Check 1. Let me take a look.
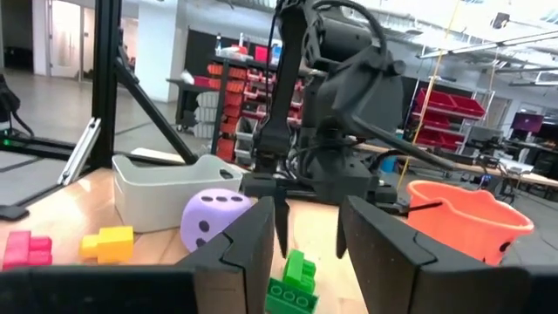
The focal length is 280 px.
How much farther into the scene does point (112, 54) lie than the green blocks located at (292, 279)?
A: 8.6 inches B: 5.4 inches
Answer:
A
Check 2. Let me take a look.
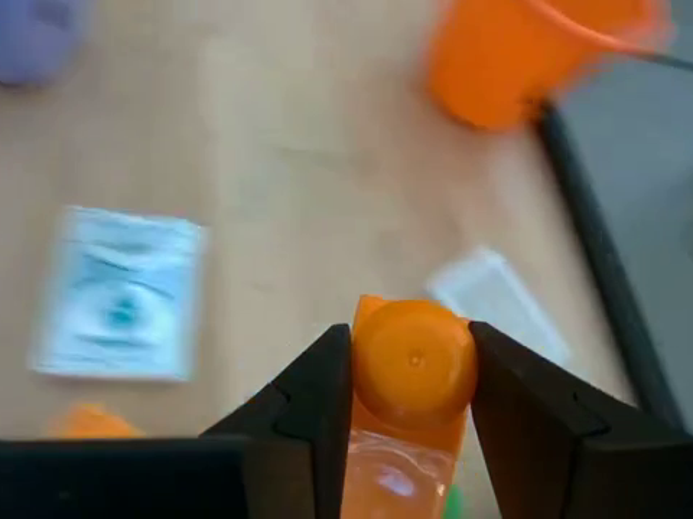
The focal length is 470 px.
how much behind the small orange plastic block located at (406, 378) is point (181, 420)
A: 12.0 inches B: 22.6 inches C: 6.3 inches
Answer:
C
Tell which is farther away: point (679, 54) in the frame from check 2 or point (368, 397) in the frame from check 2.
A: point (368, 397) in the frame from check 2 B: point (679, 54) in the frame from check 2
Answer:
B
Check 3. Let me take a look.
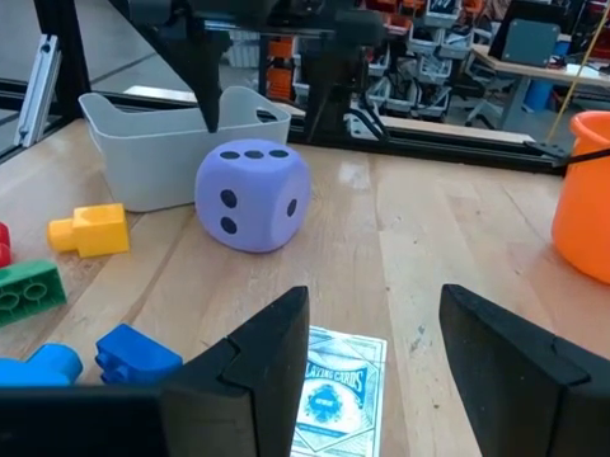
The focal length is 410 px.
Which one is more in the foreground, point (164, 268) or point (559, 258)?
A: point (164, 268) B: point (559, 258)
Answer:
A
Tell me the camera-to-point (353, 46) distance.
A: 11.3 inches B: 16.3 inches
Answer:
A
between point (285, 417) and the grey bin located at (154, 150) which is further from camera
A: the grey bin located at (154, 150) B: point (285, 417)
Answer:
A
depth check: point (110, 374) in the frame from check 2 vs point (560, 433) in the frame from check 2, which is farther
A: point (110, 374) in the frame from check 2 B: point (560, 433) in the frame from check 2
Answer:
A
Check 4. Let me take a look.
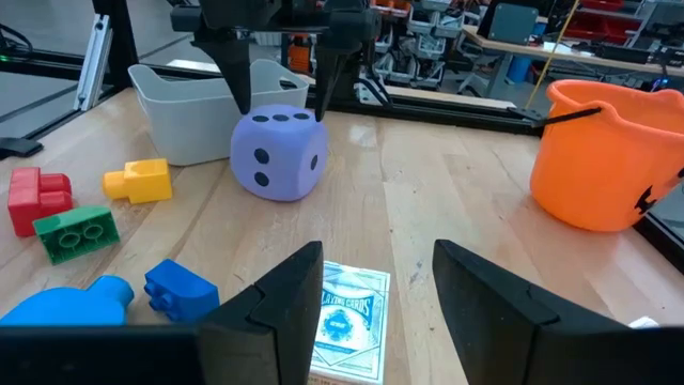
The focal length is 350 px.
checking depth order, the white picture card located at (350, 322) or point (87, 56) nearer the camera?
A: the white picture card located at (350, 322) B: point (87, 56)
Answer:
A
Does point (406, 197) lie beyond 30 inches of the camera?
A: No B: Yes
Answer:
A
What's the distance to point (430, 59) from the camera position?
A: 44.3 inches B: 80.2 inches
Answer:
B
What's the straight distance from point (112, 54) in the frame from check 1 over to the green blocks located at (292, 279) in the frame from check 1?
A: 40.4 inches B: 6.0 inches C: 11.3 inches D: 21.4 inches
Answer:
D
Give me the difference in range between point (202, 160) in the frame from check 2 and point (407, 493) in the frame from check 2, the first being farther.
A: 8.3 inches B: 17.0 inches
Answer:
A
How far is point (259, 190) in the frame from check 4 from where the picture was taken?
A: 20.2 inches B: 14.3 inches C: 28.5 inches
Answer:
B
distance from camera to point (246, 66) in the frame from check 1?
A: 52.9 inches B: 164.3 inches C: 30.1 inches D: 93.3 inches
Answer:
D
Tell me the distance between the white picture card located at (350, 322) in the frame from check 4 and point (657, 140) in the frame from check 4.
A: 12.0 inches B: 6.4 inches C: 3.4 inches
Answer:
A
